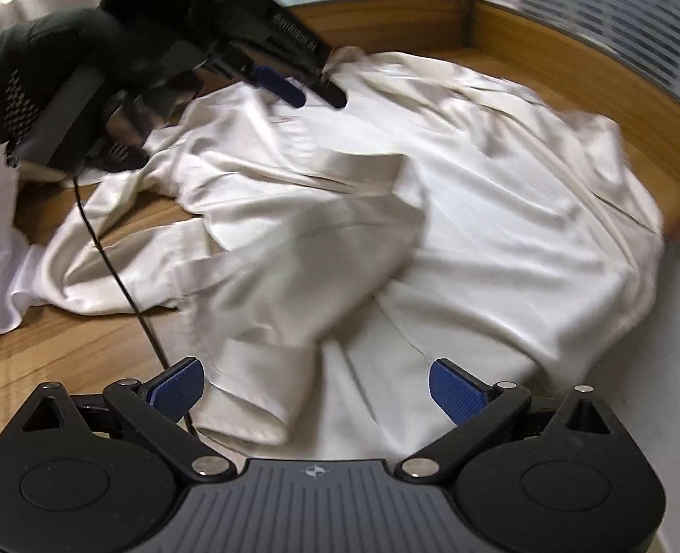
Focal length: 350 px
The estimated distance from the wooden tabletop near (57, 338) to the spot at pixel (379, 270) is 31 cm.
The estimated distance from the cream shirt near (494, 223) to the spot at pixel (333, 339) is 19 cm.
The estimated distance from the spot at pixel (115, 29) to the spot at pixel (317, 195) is 24 cm.
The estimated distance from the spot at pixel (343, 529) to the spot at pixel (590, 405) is 6 cm.
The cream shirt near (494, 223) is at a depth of 31 cm.
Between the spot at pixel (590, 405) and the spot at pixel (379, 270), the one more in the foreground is the spot at pixel (590, 405).
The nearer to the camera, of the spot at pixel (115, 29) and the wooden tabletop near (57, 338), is the spot at pixel (115, 29).
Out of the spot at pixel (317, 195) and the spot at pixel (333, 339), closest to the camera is the spot at pixel (333, 339).
